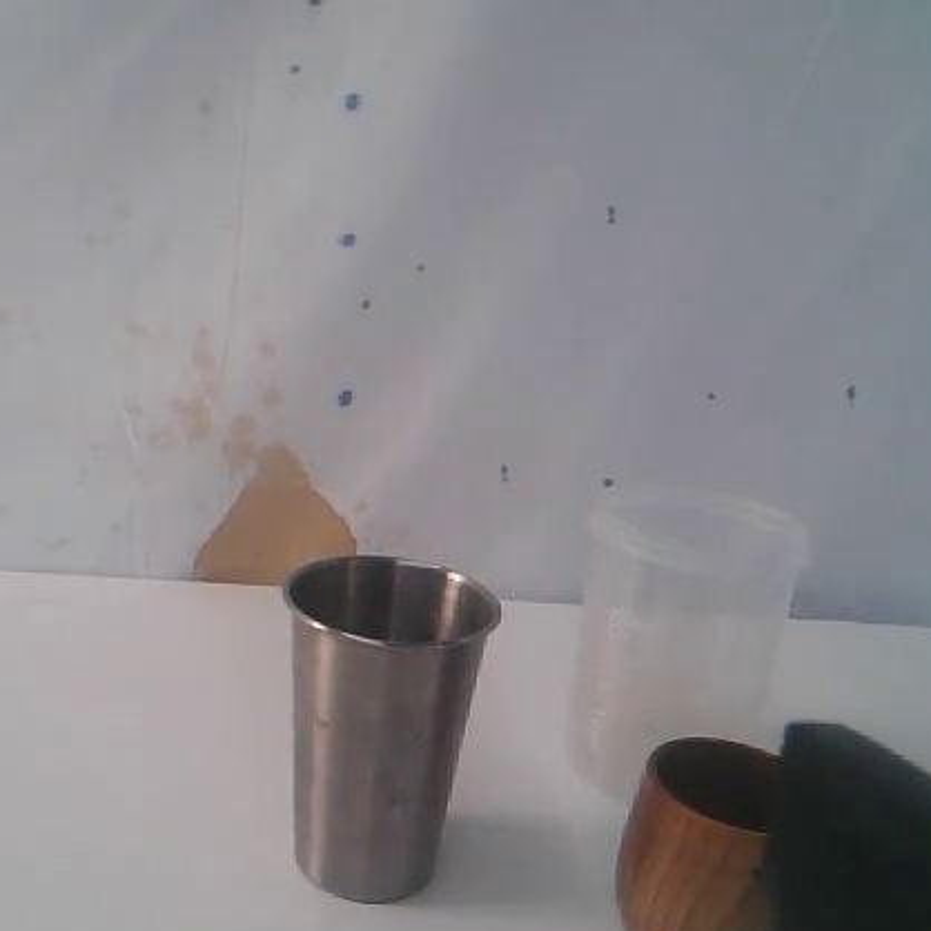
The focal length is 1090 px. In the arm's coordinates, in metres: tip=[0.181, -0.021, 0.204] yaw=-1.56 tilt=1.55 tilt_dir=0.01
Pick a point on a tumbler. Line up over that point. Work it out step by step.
Tumbler: pixel (384, 724)
Going straight down, the gripper lands: below the picture
Offset right in the picture: about 0.041 m
Offset up in the picture: about 0.251 m
Picture right, in the arm's axes = (cos(yaw), sin(yaw)) = (cos(-1.56), sin(-1.56)) = (0.011, -1.000)
Picture up, in the arm's axes = (-sin(yaw), cos(yaw)) = (1.000, 0.011)
Move = offset right * picture right + offset up * picture up = 0.041 * (0.011, -1.000) + 0.251 * (1.000, 0.011) = (0.251, -0.038) m
New position = tip + move = (0.181, -0.021) + (0.251, -0.038) = (0.432, -0.059) m
Length of the move = sqrt(0.251^2 + (-0.038)^2) = 0.254 m
Lined up already (within 0.02 m)? 0.254 >= 0.02, so no
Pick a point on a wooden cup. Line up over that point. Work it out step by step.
Wooden cup: pixel (696, 869)
Going straight down, the gripper lands: below the picture
Offset right in the picture: about 0.152 m
Offset up in the picture: about 0.213 m
Picture right, in the arm's axes = (cos(yaw), sin(yaw)) = (cos(-1.56), sin(-1.56)) = (0.011, -1.000)
Picture up, in the arm's axes = (-sin(yaw), cos(yaw)) = (1.000, 0.011)
Move = offset right * picture right + offset up * picture up = 0.152 * (0.011, -1.000) + 0.213 * (1.000, 0.011) = (0.215, -0.150) m
New position = tip + move = (0.181, -0.021) + (0.215, -0.150) = (0.396, -0.171) m
Length of the move = sqrt(0.215^2 + (-0.150)^2) = 0.262 m
Lined up already (within 0.02 m)? 0.262 >= 0.02, so no
